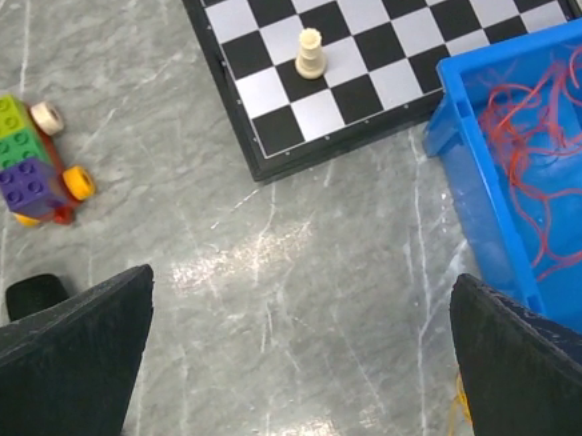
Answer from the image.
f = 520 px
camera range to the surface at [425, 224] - 442 millimetres
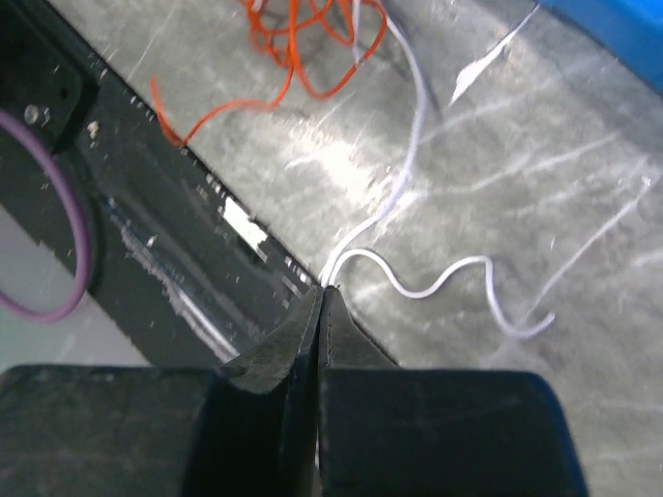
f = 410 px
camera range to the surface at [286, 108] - 196 millimetres
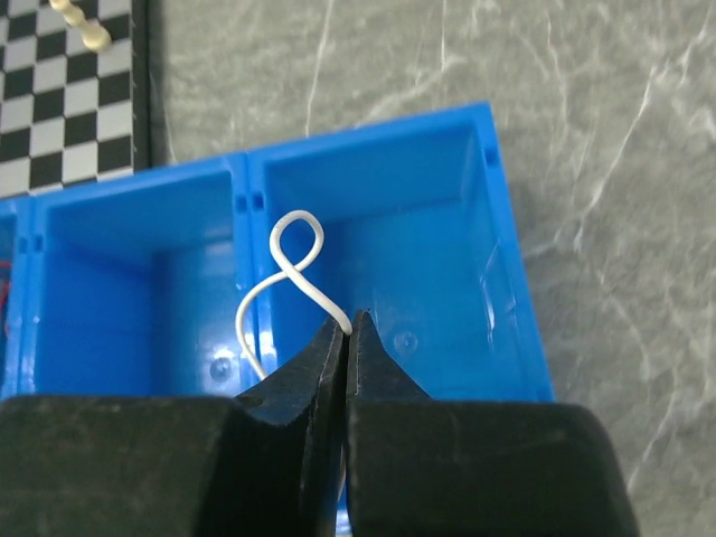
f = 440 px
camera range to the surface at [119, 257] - 346 millimetres
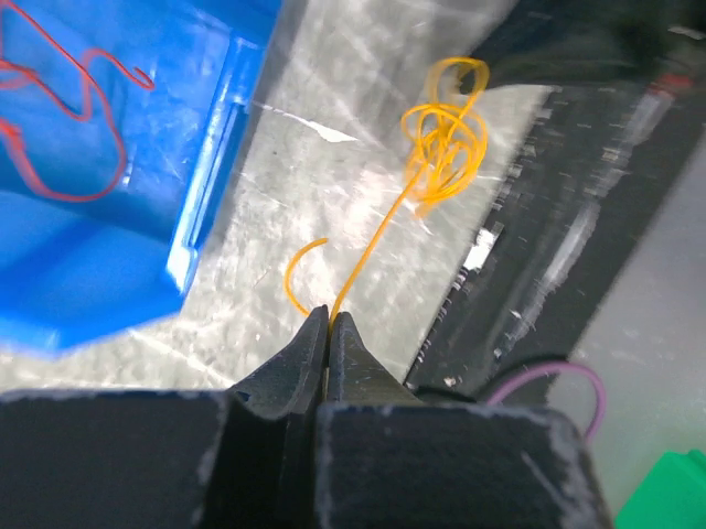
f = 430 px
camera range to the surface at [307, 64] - 241 millimetres
